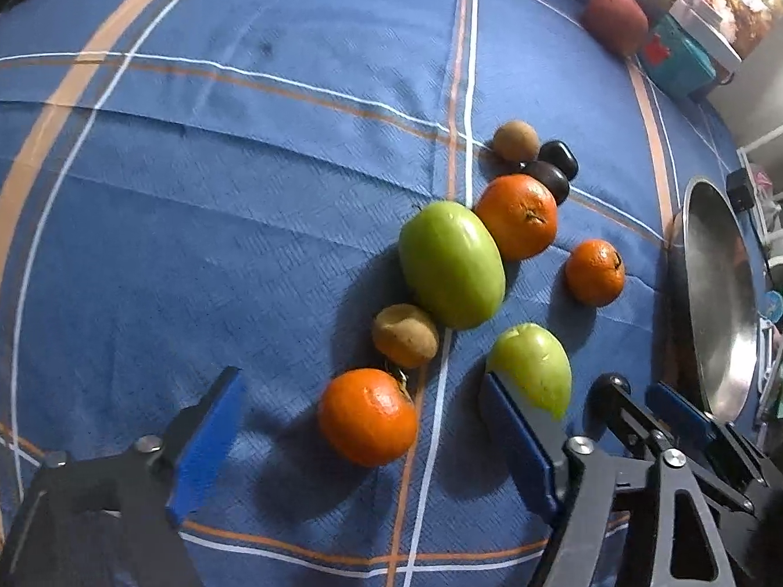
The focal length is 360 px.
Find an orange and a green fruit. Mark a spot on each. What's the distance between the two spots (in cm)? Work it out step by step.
Orange: at (367, 414), depth ≈ 10.8 cm
Green fruit: at (450, 259), depth ≈ 12.2 cm
Offset in the image plane ≈ 5.8 cm
Depth offset = 12.2 - 10.8 = 1.4 cm
Straight-line distance = √(offset in the image plane² + depth offset²) = √(5.8² + 1.4²) = 6.0 cm
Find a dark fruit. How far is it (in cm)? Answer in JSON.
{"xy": [554, 151], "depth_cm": 17.0}
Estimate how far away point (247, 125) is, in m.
0.151
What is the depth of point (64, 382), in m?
0.109
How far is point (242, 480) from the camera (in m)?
0.119
